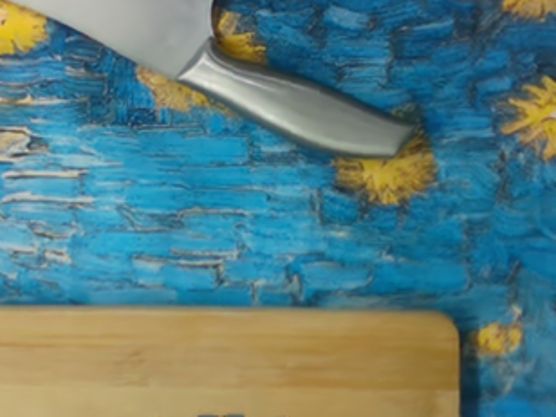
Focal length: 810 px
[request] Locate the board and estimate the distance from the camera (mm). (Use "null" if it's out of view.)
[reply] (127, 385), 403 mm
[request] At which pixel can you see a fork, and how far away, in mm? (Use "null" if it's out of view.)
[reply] null
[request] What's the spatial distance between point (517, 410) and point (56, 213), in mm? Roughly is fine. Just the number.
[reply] 258
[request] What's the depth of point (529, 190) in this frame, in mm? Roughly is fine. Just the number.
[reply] 427
